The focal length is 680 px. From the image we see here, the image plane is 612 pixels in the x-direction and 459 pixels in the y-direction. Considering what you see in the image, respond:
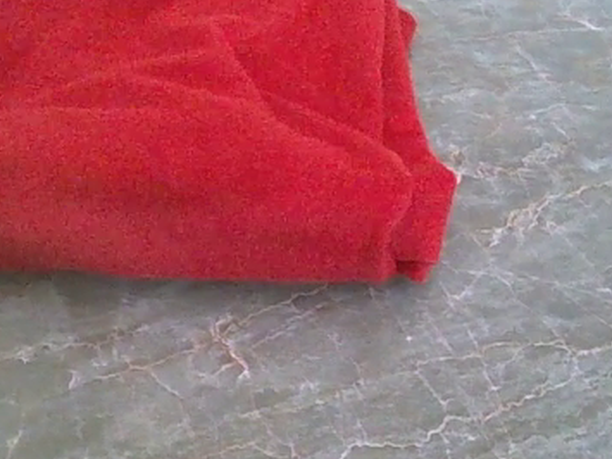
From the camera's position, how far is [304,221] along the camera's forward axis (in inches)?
7.37

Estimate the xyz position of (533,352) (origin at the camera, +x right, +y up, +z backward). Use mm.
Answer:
(67, -36, -200)

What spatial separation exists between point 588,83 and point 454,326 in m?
0.152

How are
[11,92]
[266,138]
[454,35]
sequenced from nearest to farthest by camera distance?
[266,138], [11,92], [454,35]

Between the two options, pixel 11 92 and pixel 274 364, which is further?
pixel 11 92

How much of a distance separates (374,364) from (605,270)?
0.285 ft

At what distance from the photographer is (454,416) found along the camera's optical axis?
0.185 m

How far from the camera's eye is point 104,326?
0.203m

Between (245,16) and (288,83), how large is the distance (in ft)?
0.160

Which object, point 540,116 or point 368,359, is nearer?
point 368,359

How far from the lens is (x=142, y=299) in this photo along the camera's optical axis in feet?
0.689

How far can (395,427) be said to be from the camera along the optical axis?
18.2cm

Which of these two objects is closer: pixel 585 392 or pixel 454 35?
pixel 585 392

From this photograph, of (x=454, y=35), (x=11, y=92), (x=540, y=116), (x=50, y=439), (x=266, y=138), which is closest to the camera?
(x=50, y=439)

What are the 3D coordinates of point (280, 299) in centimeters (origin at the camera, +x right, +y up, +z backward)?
(-0.8, -2.2, -21.1)

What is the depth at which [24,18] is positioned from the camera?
272 mm

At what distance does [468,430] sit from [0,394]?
0.129 metres

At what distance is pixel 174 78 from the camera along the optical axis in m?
0.228

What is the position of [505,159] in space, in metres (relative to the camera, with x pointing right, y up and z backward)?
(0.076, 0.027, -0.261)

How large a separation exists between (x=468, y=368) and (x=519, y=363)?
1.6cm

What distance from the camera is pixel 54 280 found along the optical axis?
21.5cm

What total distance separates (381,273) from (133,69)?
111mm

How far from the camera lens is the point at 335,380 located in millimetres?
192
